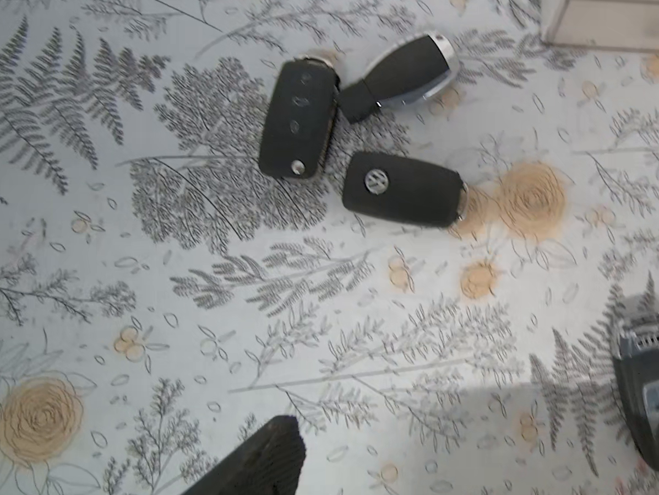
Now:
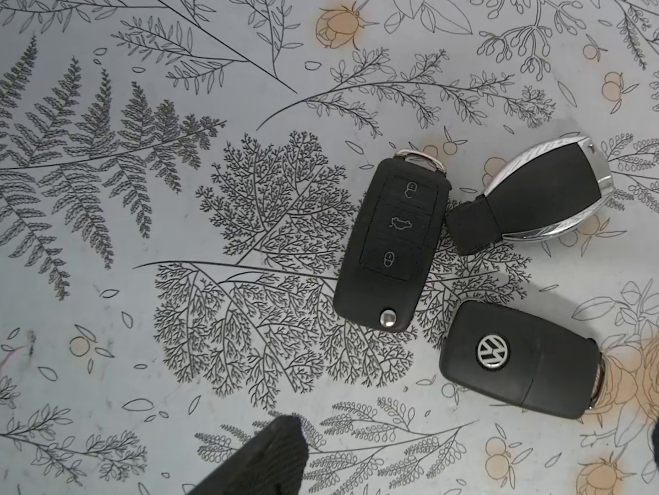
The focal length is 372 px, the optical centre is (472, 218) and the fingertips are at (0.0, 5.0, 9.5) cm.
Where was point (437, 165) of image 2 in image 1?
[327, 64]
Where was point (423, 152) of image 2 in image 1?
[316, 57]
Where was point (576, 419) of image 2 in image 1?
[451, 232]
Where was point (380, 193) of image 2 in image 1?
[283, 82]
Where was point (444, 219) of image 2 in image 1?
[337, 103]
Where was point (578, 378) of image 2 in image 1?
[444, 194]
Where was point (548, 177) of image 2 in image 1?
[406, 58]
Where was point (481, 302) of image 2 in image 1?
[367, 151]
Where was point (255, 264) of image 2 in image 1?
[203, 154]
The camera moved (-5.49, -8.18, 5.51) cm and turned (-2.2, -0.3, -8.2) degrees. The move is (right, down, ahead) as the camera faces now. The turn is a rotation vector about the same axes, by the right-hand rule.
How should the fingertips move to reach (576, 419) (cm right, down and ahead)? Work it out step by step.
Same point in image 1: (451, 232)
Lens distortion: small
Corrected for the turn = (451, 232) rotated by (2.2, 0.3, 8.2) degrees = (452, 215)
Shift in y = 215 − 419 = -204 px
Pixels from centre = 215 − 218 = -3 px
Depth = (focal length × move down − pixels from centre × move ahead) / shift = (372 × (-8.18) − (-3) × 5.51) / (-204) = (-3042.96 − (-16.53)) / (-204) = -3026.43 / (-204) = 14.8 cm
Right of the camera ≈ 4.1 cm
Down from the camera ≈ 7.5 cm
Offset = (right, down, depth) − fingertips = (4.1, 7.5, 14.8) − (0.0, 5.0, 9.5) = (4.1, 2.5, 5.3) cm
Would closing now pinch that exact spot? no
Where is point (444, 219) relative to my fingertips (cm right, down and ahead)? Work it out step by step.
Same point in image 1: (337, 103)
Lens distortion: small
Corrected for the turn = (337, 103) rotated by (2.2, 0.3, 8.2) degrees = (356, 69)
Shift in y = 69 − 219 = -150 px
Pixels from centre = 69 − 218 = -149 px
Depth = (focal length × move down − pixels from centre × move ahead) / shift = (372 × (-8.18) − (-149) × 5.51) / (-150) = (-3042.96 − (-820.99)) / (-150) = -2221.97 / (-150) = 14.8 cm
Right of the camera = (x − centre x) × depth / focal length = (444 − 472) × 14.8 / 372 = -1.1 cm
Down from the camera = (y − centre y) × depth / focal length = (219 − 218) × 14.8 / 372 = 0.0 cm
Offset = (right, down, depth) − fingertips = (-1.1, 0.0, 14.8) − (0.0, 5.0, 9.5) = (-1.1, -5.0, 5.3) cm
Would closing now pinch that exact spot? no
